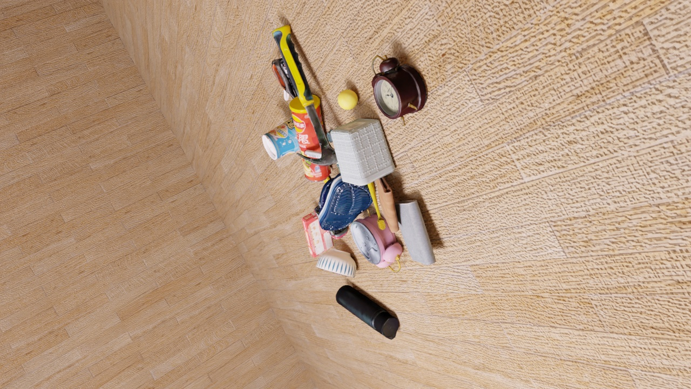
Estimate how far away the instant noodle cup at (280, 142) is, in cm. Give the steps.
Edge pixels: (263, 145), (296, 133)
True size across the view ≈ 9.1 cm
Apparent size = √((296 − 263)² + (145 − 133)²) = 35 px
Focal length ≈ 500 px
Depth = focal length × true size / apparent size = 500 × 9.1 / 35 = 130.0 cm
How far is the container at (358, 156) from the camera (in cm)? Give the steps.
Edge pixels: (352, 121), (371, 182)
True size across the view ≈ 12.9 cm
Apparent size = √((371 − 352)² + (182 − 121)²) = 64 px
Depth = focal length × true size / apparent size = 500 × 12.9 / 64 = 100.8 cm
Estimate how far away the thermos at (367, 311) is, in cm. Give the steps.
Edge pixels: (338, 289), (397, 331)
True size across the view ≈ 21.4 cm
Apparent size = √((397 − 338)² + (331 − 289)²) = 72 px
Depth = focal length × true size / apparent size = 500 × 21.4 / 72 = 148.6 cm
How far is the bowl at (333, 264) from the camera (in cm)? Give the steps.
Edge pixels: (319, 257), (356, 267)
True size across the view ≈ 11.3 cm
Apparent size = √((356 − 319)² + (267 − 257)²) = 38 px
Depth = focal length × true size / apparent size = 500 × 11.3 / 38 = 148.7 cm
